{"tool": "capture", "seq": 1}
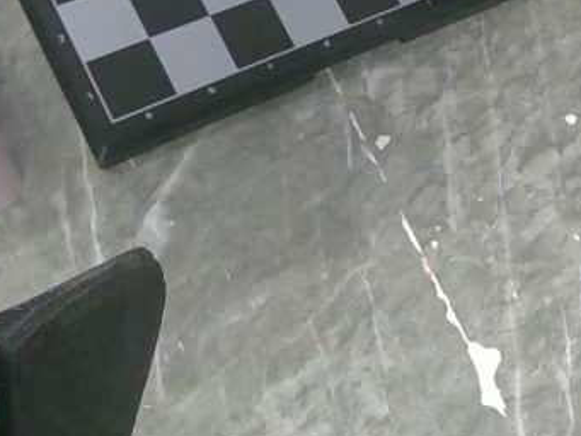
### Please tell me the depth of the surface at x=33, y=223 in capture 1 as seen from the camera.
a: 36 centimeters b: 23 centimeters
a

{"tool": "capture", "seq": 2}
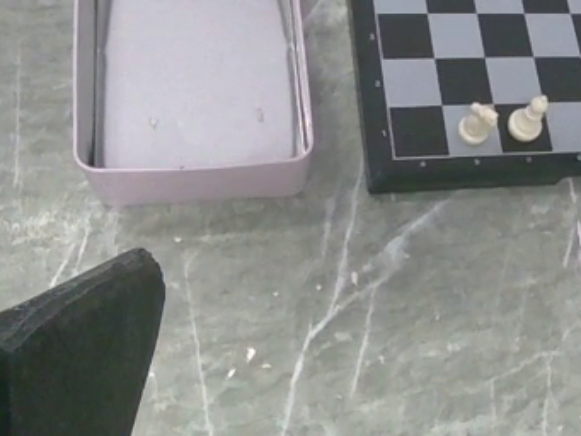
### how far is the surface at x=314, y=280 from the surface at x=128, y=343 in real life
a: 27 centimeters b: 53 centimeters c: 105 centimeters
a

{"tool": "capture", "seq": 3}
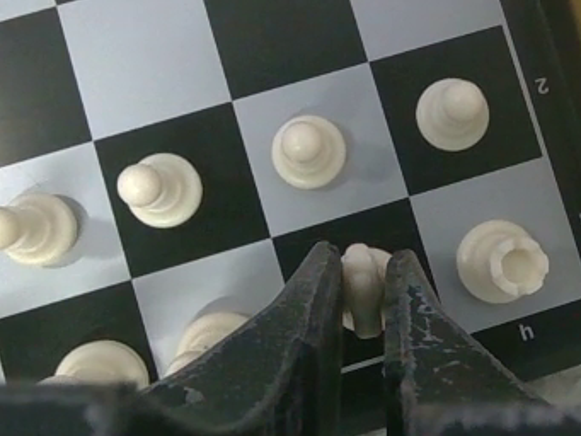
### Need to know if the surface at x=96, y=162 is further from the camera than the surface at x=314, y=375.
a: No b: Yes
b

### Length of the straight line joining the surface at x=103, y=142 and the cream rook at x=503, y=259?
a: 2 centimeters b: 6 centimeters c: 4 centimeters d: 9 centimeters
d

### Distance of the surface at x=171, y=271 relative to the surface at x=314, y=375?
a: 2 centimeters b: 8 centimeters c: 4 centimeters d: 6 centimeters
b

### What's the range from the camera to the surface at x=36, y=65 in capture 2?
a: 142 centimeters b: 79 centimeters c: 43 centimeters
c

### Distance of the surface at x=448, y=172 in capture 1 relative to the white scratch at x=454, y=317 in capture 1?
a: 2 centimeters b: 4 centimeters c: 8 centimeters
c

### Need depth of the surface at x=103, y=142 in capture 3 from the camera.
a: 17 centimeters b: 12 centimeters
a

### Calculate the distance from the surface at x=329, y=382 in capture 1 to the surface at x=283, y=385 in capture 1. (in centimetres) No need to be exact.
2 centimeters

